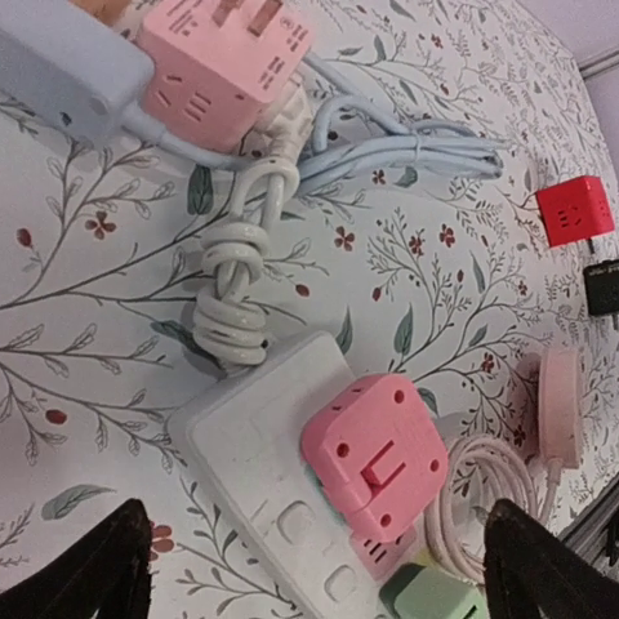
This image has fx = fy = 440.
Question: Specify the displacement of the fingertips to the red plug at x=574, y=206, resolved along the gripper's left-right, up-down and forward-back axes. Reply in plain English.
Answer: Seen from the gripper's frame, the fingertips reach the red plug at x=574, y=206 by moving 24.2 centimetres right, 1.8 centimetres up and 30.5 centimetres forward.

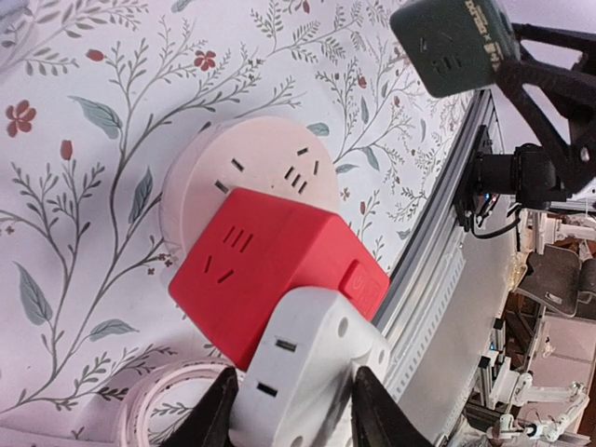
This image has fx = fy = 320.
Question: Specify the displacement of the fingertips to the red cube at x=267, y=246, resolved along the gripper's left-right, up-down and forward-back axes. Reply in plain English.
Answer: Seen from the gripper's frame, the fingertips reach the red cube at x=267, y=246 by moving 1.0 centimetres left, 3.4 centimetres up and 3.0 centimetres forward.

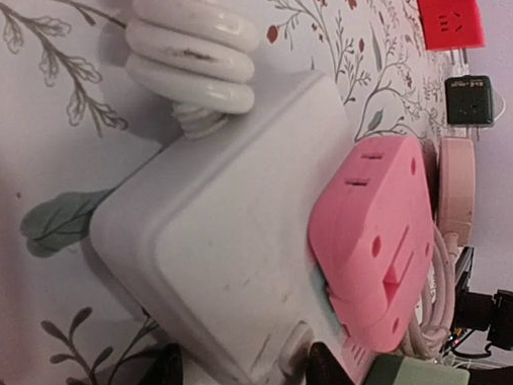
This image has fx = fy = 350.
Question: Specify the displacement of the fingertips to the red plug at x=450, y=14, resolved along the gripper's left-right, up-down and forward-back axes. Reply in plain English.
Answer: Seen from the gripper's frame, the fingertips reach the red plug at x=450, y=14 by moving 19.6 centimetres right, 12.2 centimetres up and 24.3 centimetres forward.

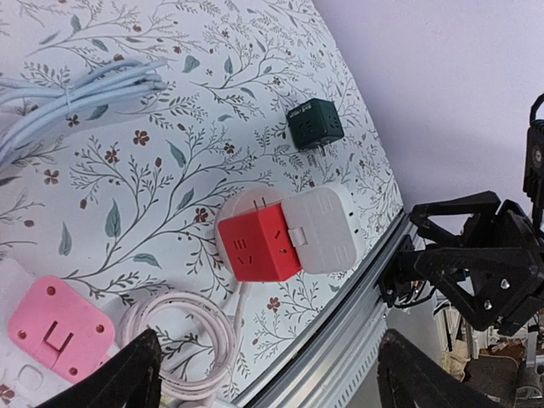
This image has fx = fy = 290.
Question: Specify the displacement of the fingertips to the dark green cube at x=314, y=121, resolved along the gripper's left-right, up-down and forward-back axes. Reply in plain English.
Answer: Seen from the gripper's frame, the fingertips reach the dark green cube at x=314, y=121 by moving 6.0 centimetres right, 2.5 centimetres up and 32.3 centimetres forward.

